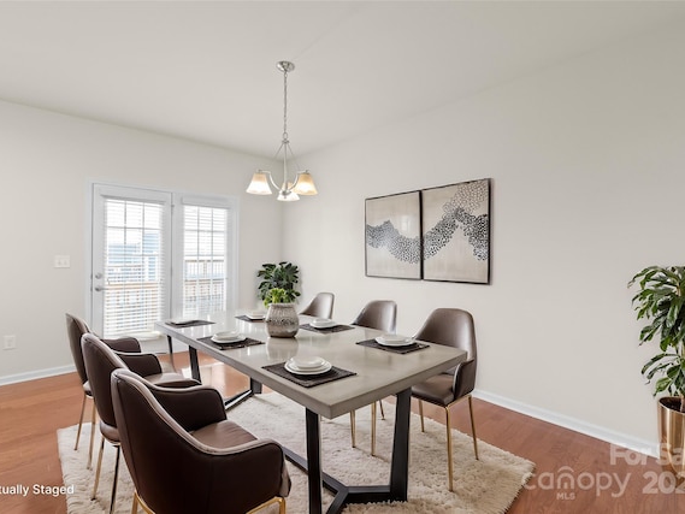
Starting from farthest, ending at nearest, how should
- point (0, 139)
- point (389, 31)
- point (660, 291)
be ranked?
point (0, 139) → point (389, 31) → point (660, 291)

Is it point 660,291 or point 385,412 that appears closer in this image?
point 660,291

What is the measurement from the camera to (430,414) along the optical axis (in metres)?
2.91

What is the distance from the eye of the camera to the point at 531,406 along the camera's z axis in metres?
2.91

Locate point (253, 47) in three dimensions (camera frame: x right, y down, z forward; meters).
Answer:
(-0.63, -1.49, 2.60)

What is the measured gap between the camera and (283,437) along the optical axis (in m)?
2.50

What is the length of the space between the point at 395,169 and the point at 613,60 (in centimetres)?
201

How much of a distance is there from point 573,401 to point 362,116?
320cm

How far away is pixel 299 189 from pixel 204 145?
2.75 m

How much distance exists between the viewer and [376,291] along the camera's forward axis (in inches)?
165

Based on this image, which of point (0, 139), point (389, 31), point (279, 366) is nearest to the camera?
point (279, 366)

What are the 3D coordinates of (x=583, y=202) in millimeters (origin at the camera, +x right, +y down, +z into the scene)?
(1772, -398, 2631)

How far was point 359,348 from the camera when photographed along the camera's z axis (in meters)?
2.07

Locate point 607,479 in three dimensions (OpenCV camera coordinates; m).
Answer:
(1.53, 1.29, 2.06)

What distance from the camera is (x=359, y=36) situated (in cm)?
247

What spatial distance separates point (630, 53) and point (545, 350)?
2194 mm

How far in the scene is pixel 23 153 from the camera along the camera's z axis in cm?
363

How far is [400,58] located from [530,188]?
1451 millimetres

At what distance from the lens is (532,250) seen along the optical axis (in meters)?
2.90

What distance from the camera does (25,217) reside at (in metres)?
3.66

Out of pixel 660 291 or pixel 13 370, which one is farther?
pixel 13 370

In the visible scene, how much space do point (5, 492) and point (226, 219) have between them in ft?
11.8

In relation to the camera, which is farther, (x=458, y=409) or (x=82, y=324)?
(x=458, y=409)
